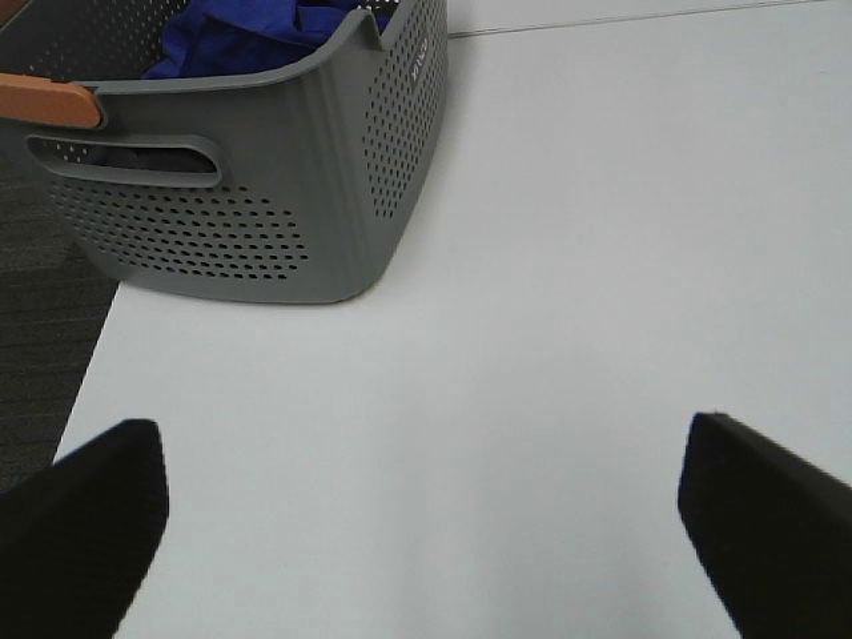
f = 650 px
Question: Is the fingertip distance to the grey basket seen at (241,200) shorter than 0.5 m? Format: JSON
Answer: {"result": true}

